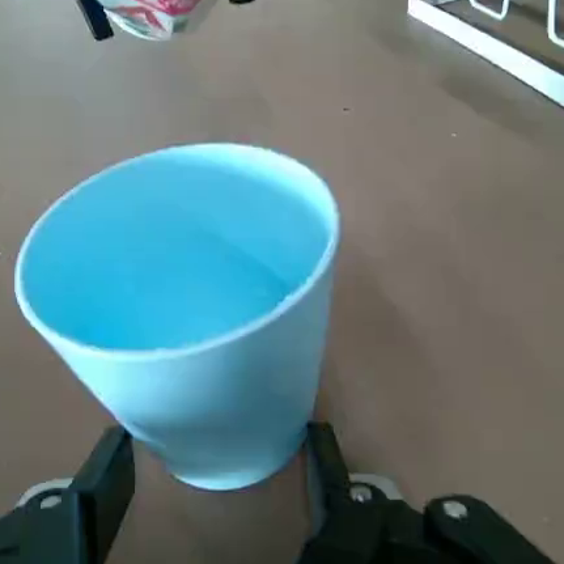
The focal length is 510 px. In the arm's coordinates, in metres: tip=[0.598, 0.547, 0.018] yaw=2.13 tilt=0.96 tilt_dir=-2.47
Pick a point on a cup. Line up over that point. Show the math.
Cup: at (186, 304)
Where the gripper would land: (231, 461)
Error right in the picture: about -0.006 m
Error up in the picture: about 0.026 m
Picture right, in the arm's axes = (cos(yaw), sin(yaw)) = (cos(2.13), sin(2.13)) = (-0.531, 0.848)
Picture up, in the arm's axes = (-sin(yaw), cos(yaw)) = (-0.848, -0.531)
Move = error right * picture right + error up * picture up = -0.006 * (-0.531, 0.848) + 0.026 * (-0.848, -0.531) = (-0.019, -0.019) m
New position = tip + move = (0.598, 0.547) + (-0.019, -0.019) = (0.579, 0.528) m
Distance to move = sqrt((-0.019)^2 + (-0.019)^2) = 0.027 m
Already lined up (within 0.02 m)? 0.027 >= 0.02, so no
